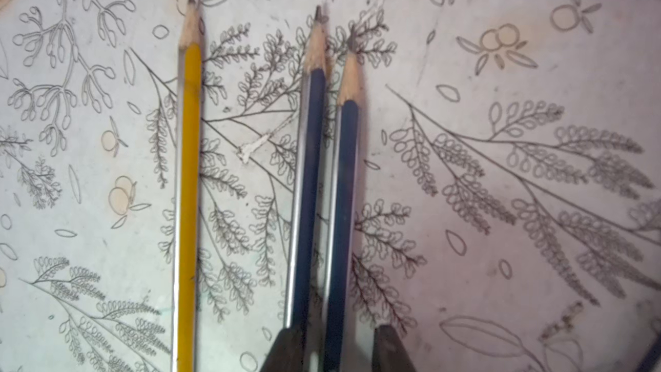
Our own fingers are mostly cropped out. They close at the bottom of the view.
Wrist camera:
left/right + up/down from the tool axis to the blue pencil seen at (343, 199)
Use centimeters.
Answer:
0.2 centimetres to the right, 3.4 centimetres up
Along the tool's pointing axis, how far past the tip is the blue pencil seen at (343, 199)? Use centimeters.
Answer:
1.9 centimetres
